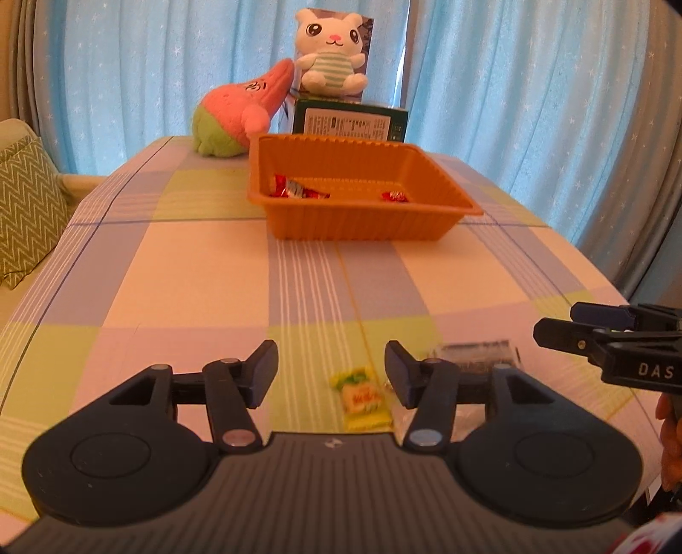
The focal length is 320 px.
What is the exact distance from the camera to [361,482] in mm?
47

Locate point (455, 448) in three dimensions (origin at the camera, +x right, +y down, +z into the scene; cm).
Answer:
(2.6, 3.7, 5.6)

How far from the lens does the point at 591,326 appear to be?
5.53 inches

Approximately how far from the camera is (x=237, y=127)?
498mm

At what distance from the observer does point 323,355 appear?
0.767 feet

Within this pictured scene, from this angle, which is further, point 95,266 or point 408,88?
point 408,88

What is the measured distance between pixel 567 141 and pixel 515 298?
0.83 metres

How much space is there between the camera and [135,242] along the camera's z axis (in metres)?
0.31

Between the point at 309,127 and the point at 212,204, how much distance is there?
0.21 metres

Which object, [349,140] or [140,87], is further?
[140,87]

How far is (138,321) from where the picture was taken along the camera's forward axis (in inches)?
8.91

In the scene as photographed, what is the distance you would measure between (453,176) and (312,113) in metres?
0.34

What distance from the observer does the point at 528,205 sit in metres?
0.93

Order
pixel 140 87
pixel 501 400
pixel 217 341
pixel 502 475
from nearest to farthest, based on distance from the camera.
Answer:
1. pixel 502 475
2. pixel 501 400
3. pixel 217 341
4. pixel 140 87

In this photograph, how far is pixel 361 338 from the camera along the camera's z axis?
0.25 m

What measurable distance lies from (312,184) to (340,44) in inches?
10.26

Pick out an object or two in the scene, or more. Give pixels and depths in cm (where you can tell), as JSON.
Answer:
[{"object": "dark clear-wrapped snack", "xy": [473, 354]}, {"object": "green box", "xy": [350, 122], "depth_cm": 49.8}, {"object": "checked tablecloth", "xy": [192, 273], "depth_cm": 28.3}, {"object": "pink plush", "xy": [239, 115], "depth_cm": 49.3}, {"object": "orange tray", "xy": [362, 222], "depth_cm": 33.8}, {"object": "white plush bunny", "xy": [333, 51], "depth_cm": 44.9}]

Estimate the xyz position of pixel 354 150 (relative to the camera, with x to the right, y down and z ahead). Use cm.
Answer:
(3.3, -18.4, 46.8)
